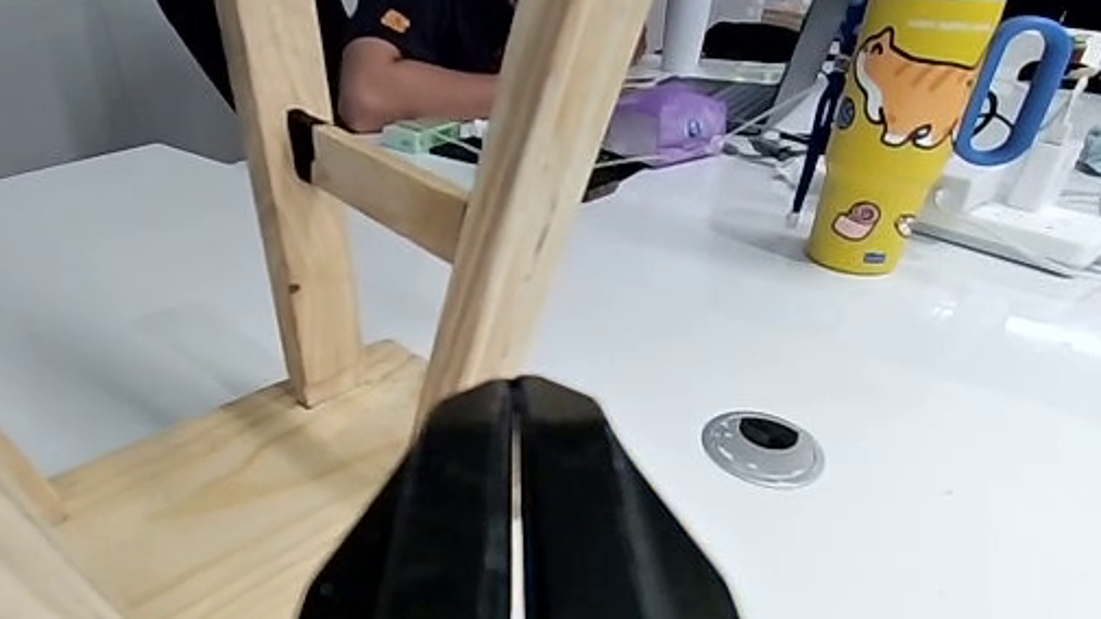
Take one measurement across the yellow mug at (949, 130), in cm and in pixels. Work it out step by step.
Actual span ≈ 13.5 cm
Edges: (840, 101), (1025, 151)
Apparent span = √((1025 − 840)² + (151 − 101)²) = 192 px
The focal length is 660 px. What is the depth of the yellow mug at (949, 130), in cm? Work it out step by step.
Distance from the camera = focal length × actual span ÷ apparent span = 660 × 13.5 ÷ 192 = 46.4 cm
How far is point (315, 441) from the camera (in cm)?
29.4
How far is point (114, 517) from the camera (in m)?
0.254
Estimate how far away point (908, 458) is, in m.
0.332
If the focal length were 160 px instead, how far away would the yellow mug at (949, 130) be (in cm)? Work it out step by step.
Distance from the camera = focal length × actual span ÷ apparent span = 160 × 13.5 ÷ 192 = 11.2 cm
